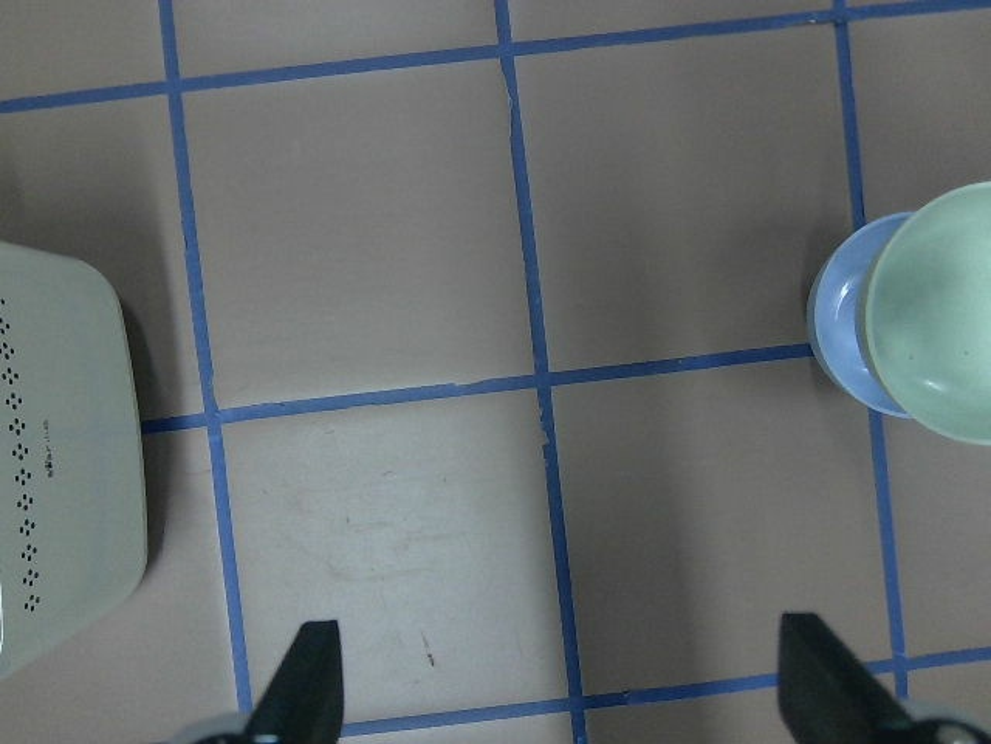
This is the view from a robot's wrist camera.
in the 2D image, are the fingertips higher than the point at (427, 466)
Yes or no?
no

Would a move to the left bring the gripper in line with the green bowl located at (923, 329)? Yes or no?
no

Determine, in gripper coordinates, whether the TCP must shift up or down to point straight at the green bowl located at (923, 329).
up

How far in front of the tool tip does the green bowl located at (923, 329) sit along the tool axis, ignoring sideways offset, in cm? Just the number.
33.2

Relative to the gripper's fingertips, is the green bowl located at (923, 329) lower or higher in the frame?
higher

